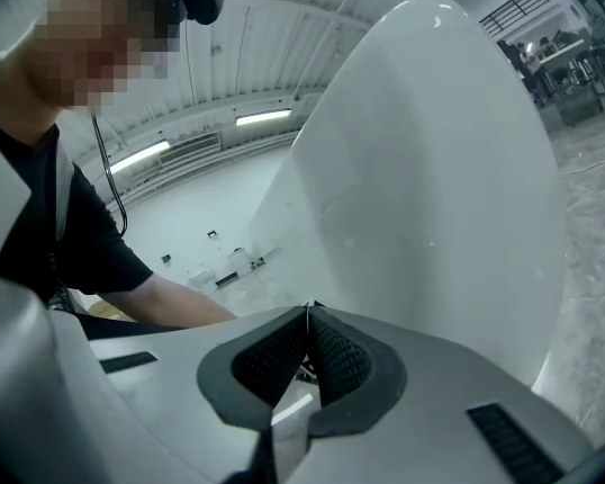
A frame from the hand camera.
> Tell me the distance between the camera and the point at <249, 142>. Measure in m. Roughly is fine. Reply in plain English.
I'd say 3.9m.
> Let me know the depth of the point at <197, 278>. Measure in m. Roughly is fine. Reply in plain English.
It's about 3.2m away.
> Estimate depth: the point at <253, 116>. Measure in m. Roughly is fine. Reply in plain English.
Estimated at 2.6m.
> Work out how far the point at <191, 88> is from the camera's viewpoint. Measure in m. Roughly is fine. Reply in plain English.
Roughly 1.7m from the viewpoint.
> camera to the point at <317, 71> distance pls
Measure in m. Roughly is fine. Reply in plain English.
2.4m.
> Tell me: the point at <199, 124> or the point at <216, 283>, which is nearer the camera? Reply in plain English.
That's the point at <199, 124>.
